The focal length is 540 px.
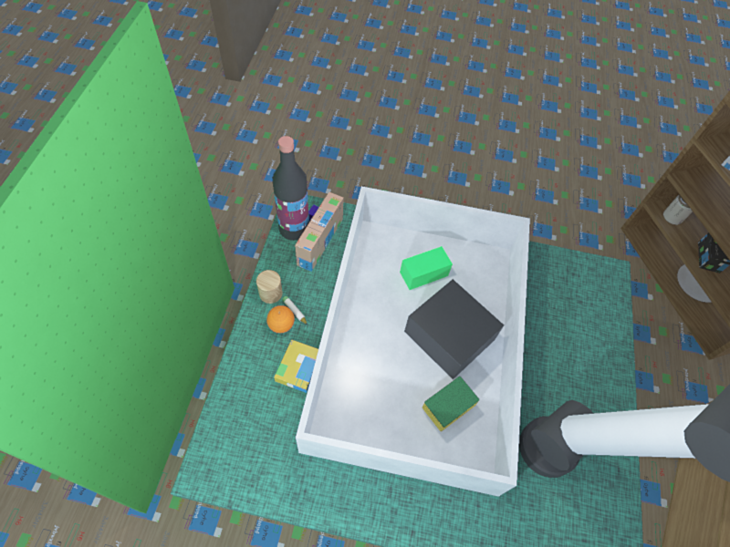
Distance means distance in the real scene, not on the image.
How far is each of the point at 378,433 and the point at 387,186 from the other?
4.488 ft

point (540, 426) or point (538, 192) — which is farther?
point (538, 192)

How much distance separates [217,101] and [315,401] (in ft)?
6.038

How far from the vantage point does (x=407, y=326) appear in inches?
47.11

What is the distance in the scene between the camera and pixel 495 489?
3.324ft

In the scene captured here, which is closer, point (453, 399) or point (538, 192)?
point (453, 399)

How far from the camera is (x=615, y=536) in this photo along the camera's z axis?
3.401 feet

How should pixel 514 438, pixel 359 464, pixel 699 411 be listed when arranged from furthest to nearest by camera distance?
pixel 359 464
pixel 514 438
pixel 699 411

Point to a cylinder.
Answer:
[269,286]

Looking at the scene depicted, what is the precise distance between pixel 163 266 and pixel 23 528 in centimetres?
91.3

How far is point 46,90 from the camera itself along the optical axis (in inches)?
96.85

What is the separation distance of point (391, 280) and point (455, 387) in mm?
306

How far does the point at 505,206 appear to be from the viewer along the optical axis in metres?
2.266

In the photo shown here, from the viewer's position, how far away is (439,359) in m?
1.168

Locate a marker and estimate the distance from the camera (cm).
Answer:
(294, 309), 122.9 cm

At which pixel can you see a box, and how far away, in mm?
[319, 232], 1250 mm

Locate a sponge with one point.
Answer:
(450, 403)

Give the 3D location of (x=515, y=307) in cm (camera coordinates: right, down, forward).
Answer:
(32.7, 7.5, 118.3)

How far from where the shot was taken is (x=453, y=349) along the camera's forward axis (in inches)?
44.19

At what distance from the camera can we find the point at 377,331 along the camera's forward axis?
122.5 cm

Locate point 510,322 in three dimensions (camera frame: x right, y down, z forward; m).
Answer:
(0.321, 0.108, 1.199)
